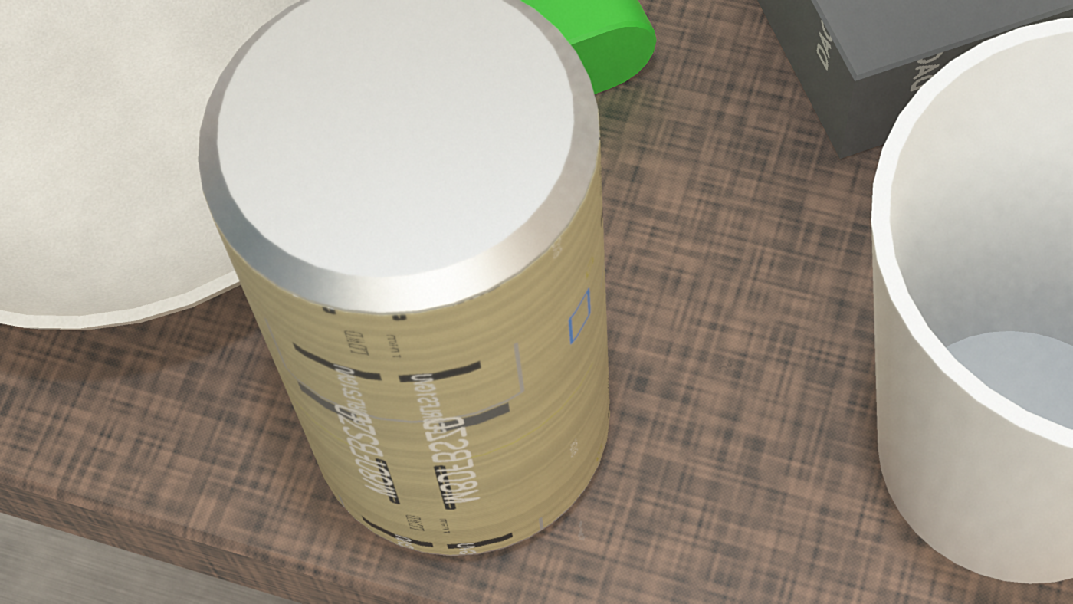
Let me know the depth of the can at (423, 256). (in millimetres) -> 271
How far off is the can at (423, 256) from the surface at (821, 570) (millimetres)? -> 142
distance from camera to the surface at (926, 298) (millimetres)? -> 364
